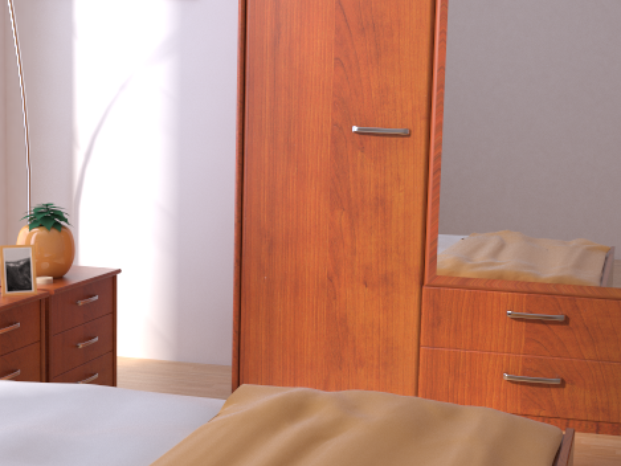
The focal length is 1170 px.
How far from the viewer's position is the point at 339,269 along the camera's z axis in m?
3.73

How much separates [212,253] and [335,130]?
880 mm

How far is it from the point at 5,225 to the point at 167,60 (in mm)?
896

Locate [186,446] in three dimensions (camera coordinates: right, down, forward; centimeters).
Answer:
(-23, 41, 225)

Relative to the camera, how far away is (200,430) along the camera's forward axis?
2.36m

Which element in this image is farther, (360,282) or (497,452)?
(360,282)

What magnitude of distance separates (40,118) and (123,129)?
328 millimetres

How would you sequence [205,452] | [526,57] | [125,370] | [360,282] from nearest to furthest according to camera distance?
1. [205,452]
2. [526,57]
3. [360,282]
4. [125,370]

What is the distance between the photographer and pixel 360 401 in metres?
2.60

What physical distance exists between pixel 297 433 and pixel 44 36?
2.56 meters

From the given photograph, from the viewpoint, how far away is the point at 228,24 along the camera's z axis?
4228 mm

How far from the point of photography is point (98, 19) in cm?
436

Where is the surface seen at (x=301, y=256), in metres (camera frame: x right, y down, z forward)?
(-0.03, 0.07, 3.76)

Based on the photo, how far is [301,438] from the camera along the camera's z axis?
7.54ft

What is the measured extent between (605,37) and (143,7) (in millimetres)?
1725

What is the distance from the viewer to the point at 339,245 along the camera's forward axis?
372cm

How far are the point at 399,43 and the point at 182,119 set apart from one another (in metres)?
1.04

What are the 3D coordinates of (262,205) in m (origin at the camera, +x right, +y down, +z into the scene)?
(-0.15, -0.09, 3.78)

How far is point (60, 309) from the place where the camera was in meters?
3.50

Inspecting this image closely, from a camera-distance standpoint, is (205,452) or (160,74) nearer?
(205,452)

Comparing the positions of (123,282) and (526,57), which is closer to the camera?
(526,57)

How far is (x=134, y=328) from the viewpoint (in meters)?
4.46

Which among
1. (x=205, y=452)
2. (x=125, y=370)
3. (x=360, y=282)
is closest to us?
(x=205, y=452)
